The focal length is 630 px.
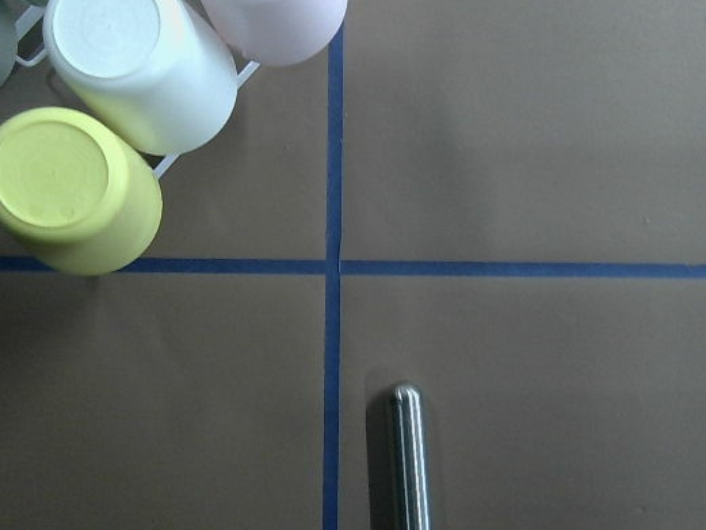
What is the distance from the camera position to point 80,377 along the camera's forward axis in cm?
40.3

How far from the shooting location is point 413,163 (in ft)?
1.351

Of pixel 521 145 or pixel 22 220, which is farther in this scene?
pixel 521 145

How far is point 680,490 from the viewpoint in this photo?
1.365ft

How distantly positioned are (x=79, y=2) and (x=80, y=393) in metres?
0.250

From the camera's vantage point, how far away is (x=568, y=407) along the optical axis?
1.358 ft

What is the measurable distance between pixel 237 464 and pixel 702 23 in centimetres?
42.1

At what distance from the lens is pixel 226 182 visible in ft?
1.337

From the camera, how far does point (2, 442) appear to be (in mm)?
400

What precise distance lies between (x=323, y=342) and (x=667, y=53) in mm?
297

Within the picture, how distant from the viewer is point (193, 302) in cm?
40.6

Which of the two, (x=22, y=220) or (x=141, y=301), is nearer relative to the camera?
(x=22, y=220)

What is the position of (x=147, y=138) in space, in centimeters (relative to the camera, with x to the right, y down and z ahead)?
(-9.9, -6.1, 30.2)

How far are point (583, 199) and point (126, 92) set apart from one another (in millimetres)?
293

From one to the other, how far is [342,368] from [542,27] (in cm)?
25.9

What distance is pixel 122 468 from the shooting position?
40.3 centimetres

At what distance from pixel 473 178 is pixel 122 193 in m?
0.235

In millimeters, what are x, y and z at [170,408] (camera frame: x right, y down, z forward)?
(-118, 92, 405)

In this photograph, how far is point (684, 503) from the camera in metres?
0.416

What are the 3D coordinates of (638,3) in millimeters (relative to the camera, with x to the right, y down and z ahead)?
(189, -173, 417)
